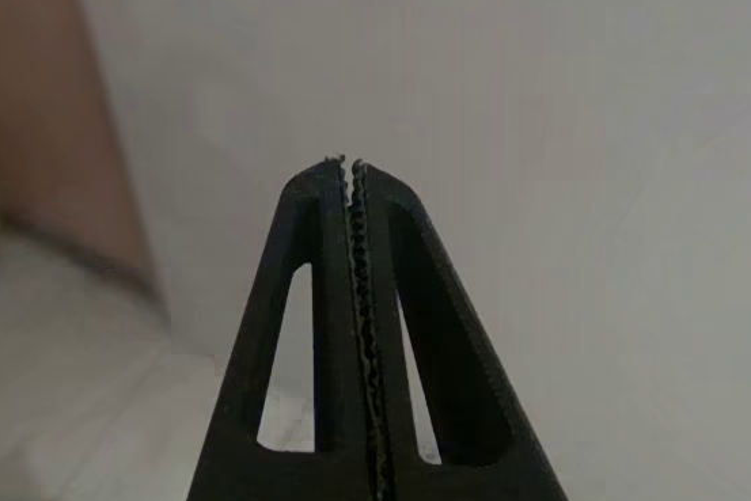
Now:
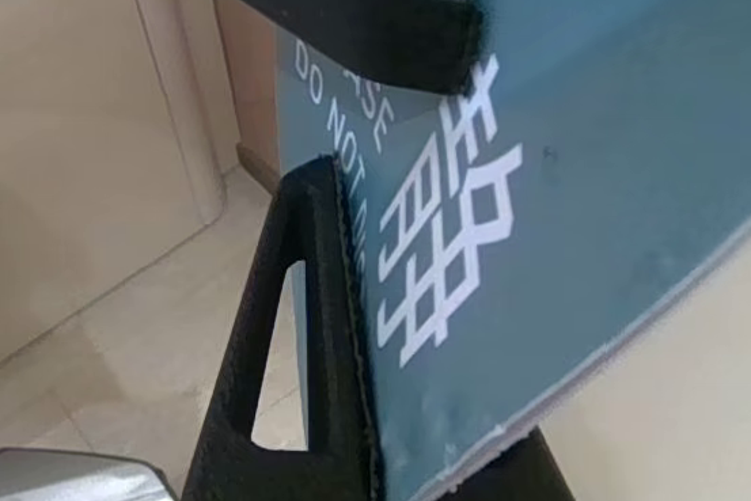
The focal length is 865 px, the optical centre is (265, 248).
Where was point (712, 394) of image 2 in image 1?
[463, 239]
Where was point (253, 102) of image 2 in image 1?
[0, 152]
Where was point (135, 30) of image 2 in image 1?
out of view
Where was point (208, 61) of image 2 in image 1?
out of view
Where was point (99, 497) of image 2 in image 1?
out of view
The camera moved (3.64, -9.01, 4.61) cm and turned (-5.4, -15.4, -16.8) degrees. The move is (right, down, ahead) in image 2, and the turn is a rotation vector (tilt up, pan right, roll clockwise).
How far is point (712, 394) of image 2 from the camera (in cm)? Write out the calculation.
Match in image 1: (463, 239)
Lens distortion: small
Without the rotation = (463, 239) rotated by (5.4, 15.4, 16.8) degrees = (734, 253)
Disparity in y = 253 − 394 = -141 px
Pixels from centre = 253 − 248 = 5 px
Depth = (focal length × move down − pixels from centre × move ahead) / disparity = (865 × (-9.01) − 5 × 4.61) / (-141) = (-7793.65 − 23.05) / (-141) = -7816.7 / (-141) = 55.4 cm
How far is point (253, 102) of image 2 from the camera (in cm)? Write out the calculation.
Match in image 1: (0, 152)
Lens distortion: small
Without the rotation = (0, 152) rotated by (5.4, 15.4, 16.8) degrees = (284, 36)
Disparity in y = 36 − 102 = -66 px
Pixels from centre = 36 − 248 = -212 px
Depth = (focal length × move down − pixels from centre × move ahead) / disparity = (865 × (-9.01) − (-212) × 4.61) / (-66) = (-7793.65 − (-977.32)) / (-66) = -6816.33 / (-66) = 103.3 cm
